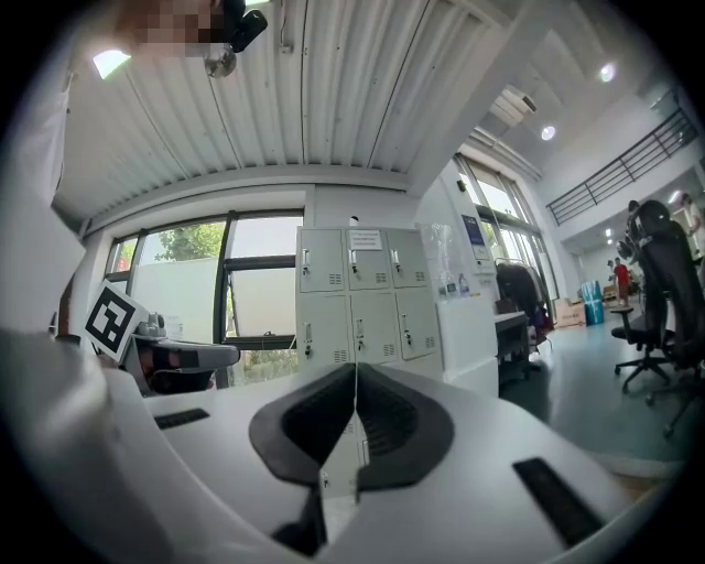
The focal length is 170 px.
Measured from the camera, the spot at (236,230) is 1.70 metres away.
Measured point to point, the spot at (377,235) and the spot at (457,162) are 3.76 metres apart.
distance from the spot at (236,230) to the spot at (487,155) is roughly 5.74 metres
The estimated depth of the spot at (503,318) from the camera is 1.22 metres.
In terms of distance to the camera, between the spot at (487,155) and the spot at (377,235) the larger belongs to the spot at (487,155).
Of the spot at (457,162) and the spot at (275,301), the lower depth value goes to the spot at (275,301).
